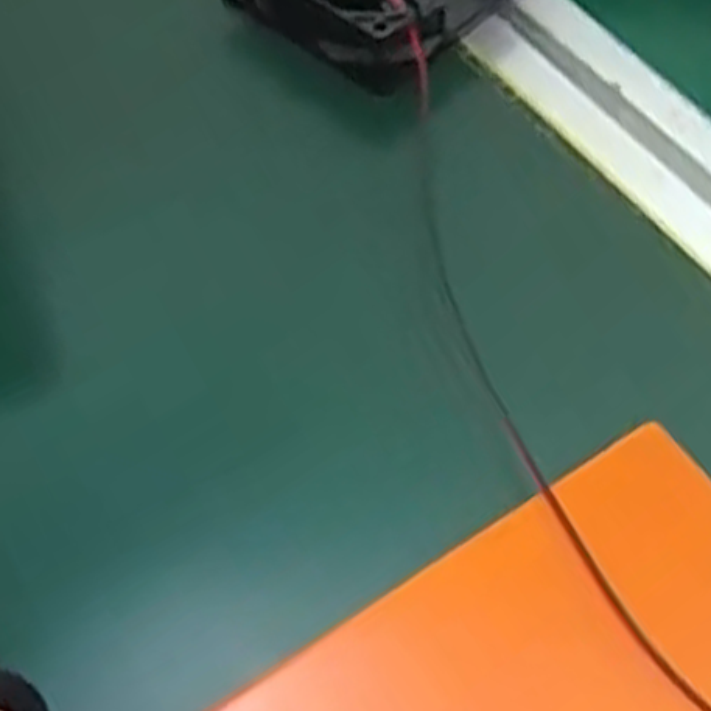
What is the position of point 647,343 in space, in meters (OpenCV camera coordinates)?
(0.108, -0.005, 0.445)

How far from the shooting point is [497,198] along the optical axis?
0.440 m

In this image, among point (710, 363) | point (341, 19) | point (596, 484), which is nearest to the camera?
point (596, 484)

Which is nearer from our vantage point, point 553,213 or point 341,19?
point 341,19

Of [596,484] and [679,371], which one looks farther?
[679,371]

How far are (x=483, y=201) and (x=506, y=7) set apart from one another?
70 mm

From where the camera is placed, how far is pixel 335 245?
1.672 ft

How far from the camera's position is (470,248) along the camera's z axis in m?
0.453

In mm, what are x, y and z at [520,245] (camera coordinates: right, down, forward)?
(61, -41, 447)

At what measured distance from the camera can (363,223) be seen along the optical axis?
486 mm

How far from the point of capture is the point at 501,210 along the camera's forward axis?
0.443 meters

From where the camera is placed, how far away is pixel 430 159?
17.36 inches

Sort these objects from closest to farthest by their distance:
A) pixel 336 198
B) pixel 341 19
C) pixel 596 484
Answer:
1. pixel 596 484
2. pixel 341 19
3. pixel 336 198

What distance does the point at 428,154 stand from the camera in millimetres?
439

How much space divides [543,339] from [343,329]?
0.102m

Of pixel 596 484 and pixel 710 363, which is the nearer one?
pixel 596 484

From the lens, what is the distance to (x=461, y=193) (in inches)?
17.43

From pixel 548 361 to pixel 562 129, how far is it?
0.366 ft

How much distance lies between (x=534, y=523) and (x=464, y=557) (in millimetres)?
18

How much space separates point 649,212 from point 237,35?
18.0 centimetres

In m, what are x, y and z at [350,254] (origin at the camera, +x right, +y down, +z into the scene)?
(-0.002, -0.042, 0.505)

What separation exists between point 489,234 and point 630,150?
0.091 m

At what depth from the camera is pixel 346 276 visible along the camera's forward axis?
51.7 centimetres
